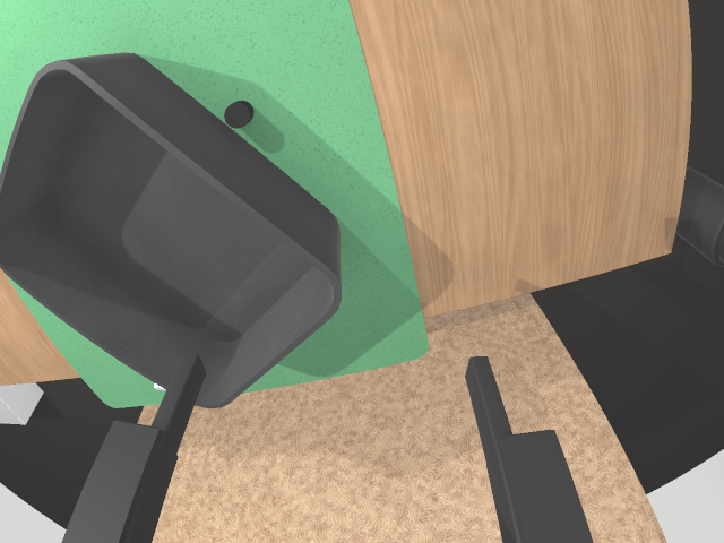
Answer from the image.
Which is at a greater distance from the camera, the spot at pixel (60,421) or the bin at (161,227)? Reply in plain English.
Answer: The spot at pixel (60,421) is deeper.
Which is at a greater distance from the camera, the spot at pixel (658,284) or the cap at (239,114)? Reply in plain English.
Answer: The spot at pixel (658,284) is deeper.
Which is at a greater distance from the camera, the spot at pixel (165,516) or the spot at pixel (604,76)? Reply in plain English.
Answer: The spot at pixel (165,516) is deeper.
